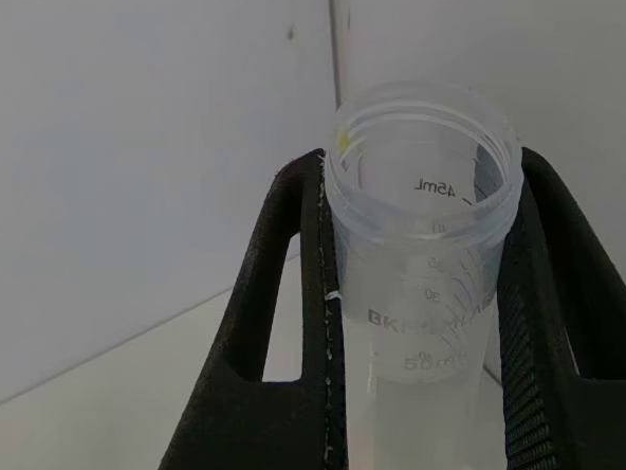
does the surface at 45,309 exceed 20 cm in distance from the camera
Yes.

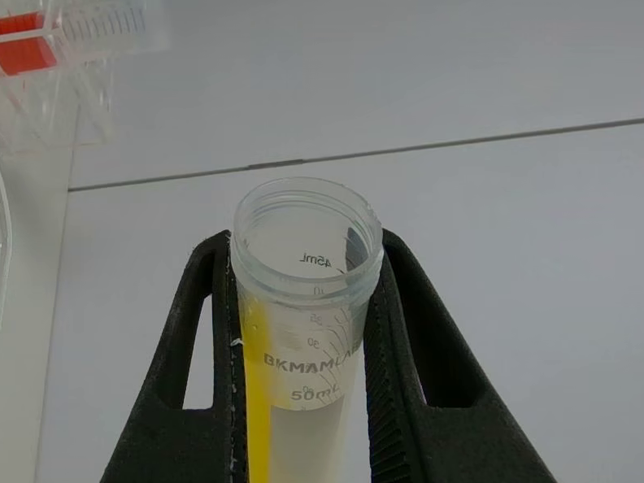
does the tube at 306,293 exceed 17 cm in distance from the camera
No.

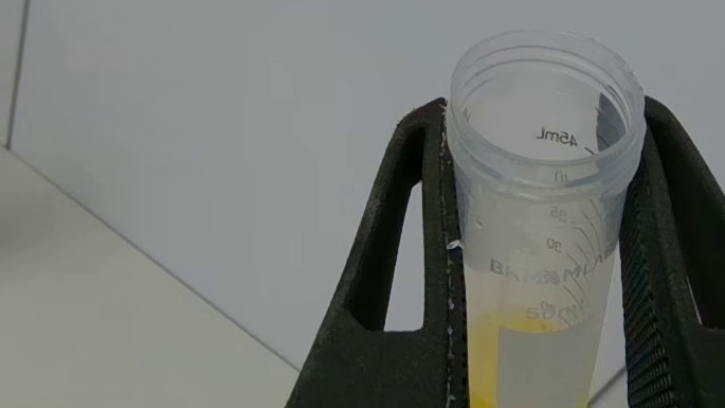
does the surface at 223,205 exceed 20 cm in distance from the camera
Yes.

